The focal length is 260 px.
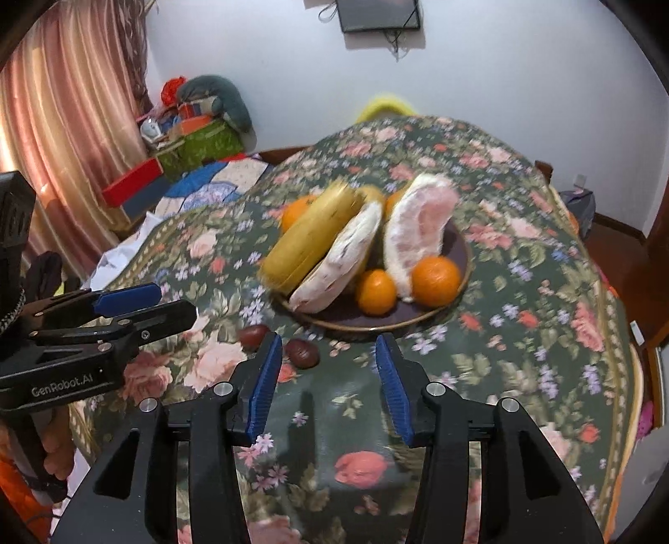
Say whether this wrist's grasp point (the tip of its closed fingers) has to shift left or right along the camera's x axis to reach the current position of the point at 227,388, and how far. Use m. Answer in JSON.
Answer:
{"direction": "left", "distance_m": 0.033}

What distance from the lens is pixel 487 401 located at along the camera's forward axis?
0.443ft

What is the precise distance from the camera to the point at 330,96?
120.1 centimetres

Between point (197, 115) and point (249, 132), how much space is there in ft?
1.29

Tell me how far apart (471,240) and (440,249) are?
0.166ft

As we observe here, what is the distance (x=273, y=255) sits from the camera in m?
0.20

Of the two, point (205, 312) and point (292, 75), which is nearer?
point (205, 312)

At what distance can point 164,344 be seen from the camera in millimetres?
203

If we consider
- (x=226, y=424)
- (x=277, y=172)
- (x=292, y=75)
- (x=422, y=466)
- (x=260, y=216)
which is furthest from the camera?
(x=292, y=75)

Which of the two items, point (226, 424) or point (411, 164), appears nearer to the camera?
point (226, 424)

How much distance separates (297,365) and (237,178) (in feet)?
2.97

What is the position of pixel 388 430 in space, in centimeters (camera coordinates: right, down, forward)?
(3.8, 9.5, 13.7)

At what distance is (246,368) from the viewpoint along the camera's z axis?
0.287ft

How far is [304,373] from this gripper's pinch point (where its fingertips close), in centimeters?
6.0

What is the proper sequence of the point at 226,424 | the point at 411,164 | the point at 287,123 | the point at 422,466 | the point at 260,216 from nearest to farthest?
the point at 226,424 → the point at 422,466 → the point at 260,216 → the point at 411,164 → the point at 287,123

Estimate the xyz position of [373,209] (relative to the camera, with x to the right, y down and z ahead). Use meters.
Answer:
(0.033, -0.048, 0.179)

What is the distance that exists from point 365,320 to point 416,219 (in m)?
0.09

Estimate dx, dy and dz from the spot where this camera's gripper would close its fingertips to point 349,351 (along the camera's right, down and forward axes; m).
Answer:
(0.015, 0.018, 0.056)

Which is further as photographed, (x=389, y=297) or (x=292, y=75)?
(x=292, y=75)

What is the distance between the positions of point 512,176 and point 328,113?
1235 millimetres

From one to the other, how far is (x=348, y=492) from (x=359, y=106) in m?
1.54

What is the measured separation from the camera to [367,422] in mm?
143

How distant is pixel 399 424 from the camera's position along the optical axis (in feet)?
0.24

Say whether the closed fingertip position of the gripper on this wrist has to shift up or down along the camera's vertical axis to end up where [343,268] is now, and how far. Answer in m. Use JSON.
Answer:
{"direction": "up", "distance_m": 0.042}

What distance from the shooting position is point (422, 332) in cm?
18.3

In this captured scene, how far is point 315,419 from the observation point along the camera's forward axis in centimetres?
14.8

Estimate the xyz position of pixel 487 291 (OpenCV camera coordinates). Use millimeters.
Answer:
(143, 12, 198)
